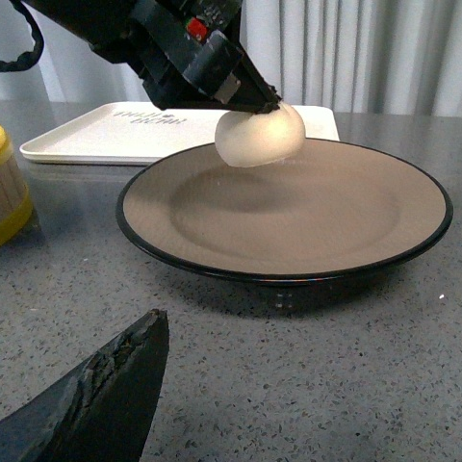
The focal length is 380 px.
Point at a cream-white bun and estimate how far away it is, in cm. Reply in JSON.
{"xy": [250, 140], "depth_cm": 26.3}
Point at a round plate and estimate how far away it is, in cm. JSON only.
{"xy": [338, 211], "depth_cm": 29.7}
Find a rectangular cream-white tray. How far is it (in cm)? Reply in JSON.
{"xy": [120, 134], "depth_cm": 54.4}
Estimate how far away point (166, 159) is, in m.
0.31
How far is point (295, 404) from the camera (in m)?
0.17
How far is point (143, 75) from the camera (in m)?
0.23
